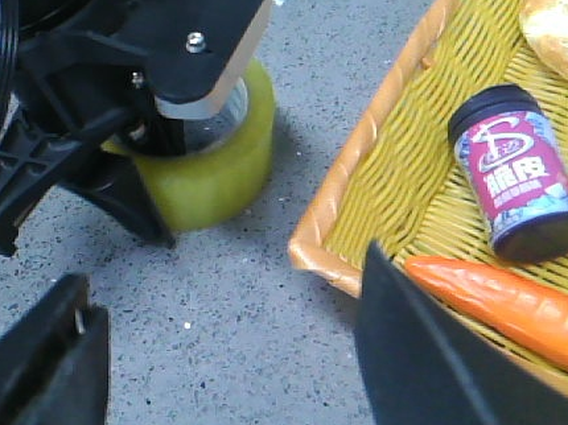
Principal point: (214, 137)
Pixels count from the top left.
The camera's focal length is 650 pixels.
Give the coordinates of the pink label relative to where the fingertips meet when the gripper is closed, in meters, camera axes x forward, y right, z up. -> [0.197, 0.137, 0.024]
